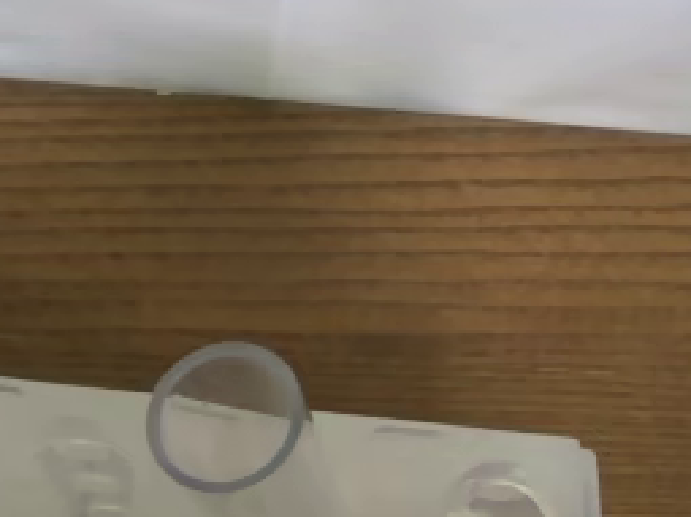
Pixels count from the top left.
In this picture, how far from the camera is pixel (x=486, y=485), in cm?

13 cm

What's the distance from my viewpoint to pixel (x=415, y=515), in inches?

5 in

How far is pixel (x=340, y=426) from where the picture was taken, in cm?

13 cm

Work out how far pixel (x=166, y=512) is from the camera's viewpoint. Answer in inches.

5 in

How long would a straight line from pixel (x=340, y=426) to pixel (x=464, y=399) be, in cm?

11 cm

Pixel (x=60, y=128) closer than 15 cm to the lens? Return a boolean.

false

